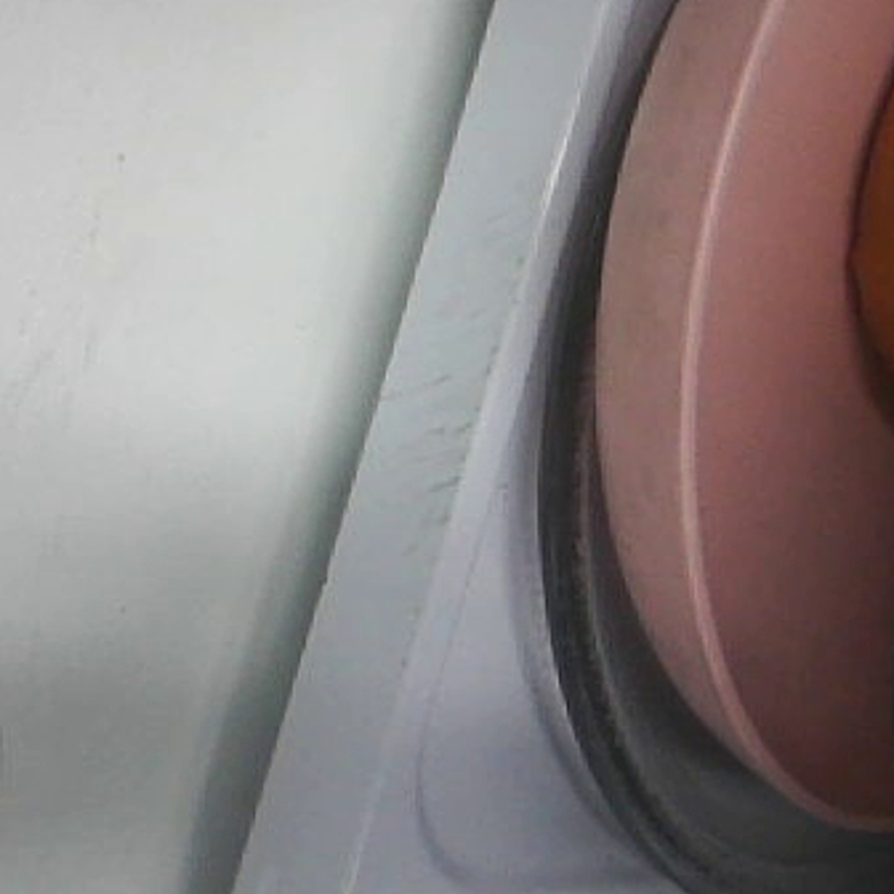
forward reach from the jaw tips to the pink plate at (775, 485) = 5in
fingertip-to-pink plate lateral offset = 3in right
